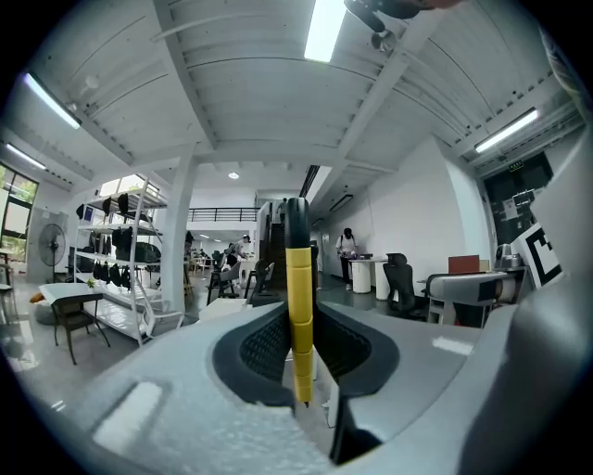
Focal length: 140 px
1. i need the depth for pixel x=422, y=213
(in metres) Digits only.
1.83
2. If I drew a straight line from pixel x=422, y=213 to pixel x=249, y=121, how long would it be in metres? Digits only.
2.94
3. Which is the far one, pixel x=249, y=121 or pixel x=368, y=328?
pixel x=249, y=121
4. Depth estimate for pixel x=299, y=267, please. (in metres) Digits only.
0.07
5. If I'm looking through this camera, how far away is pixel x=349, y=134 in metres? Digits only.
1.67
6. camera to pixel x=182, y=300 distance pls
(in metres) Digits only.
1.49
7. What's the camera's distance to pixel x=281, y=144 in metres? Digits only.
1.93
